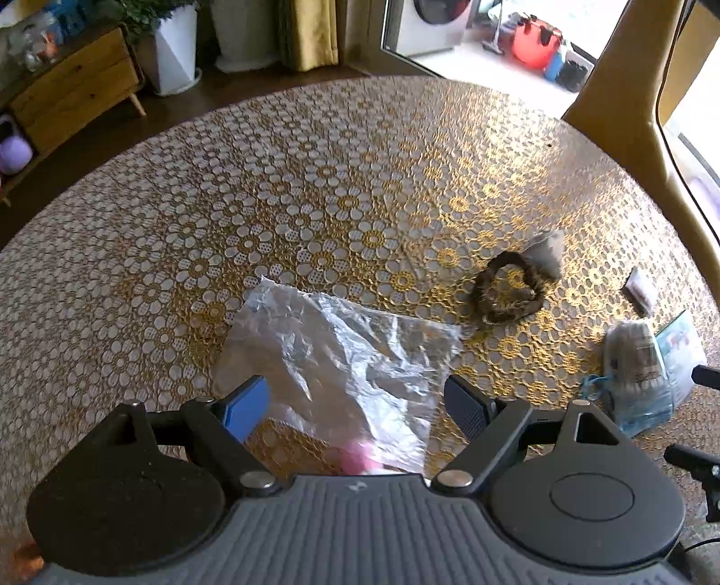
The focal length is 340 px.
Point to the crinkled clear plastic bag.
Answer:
(342,356)

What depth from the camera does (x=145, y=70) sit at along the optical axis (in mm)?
961

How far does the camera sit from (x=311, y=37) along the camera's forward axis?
1.05 m

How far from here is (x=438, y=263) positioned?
0.29 metres

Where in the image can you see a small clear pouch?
[547,254]

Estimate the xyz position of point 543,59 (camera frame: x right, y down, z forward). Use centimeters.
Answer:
(119.6, -154.2, 149.8)

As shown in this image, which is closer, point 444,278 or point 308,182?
point 444,278

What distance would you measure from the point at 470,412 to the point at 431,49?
1.95m

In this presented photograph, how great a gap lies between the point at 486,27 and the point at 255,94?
1.71 meters

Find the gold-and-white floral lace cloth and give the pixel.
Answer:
[315, 180]

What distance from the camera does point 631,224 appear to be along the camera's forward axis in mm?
338

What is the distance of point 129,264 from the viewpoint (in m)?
0.27

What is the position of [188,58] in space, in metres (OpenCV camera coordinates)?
(-0.725, -1.042, 1.041)

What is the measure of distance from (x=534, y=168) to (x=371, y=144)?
205 millimetres

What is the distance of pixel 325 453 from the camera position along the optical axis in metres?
0.22

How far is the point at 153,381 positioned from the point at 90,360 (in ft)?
0.25

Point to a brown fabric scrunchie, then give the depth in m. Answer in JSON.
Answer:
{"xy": [506, 293], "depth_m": 0.279}

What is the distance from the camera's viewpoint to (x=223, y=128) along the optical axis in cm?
34.6

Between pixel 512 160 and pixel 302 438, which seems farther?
pixel 512 160

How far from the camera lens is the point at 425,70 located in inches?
43.35

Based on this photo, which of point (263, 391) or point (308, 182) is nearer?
point (263, 391)
